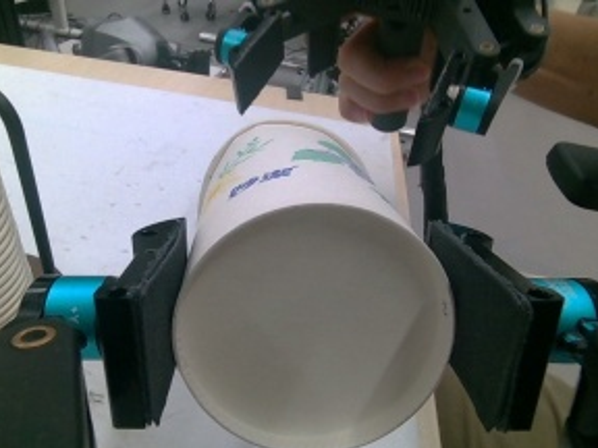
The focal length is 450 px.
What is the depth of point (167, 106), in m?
0.49
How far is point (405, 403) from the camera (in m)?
0.09
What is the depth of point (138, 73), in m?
0.59
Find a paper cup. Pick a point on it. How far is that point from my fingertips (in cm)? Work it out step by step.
Where the fingertips would meet: at (304, 278), depth ≈ 11.4 cm
Paper cup: at (312, 314), depth ≈ 8.2 cm
Forward = object depth - fingertip depth = 8.2 - 11.4 = -3.2 cm
Right of the fingertips ≈ -0.1 cm
Down from the fingertips ≈ 0.4 cm
Distance = √(forward² + right² + down²) = √((-3.2)² + (-0.1)² + 0.4²) = 3.2 cm
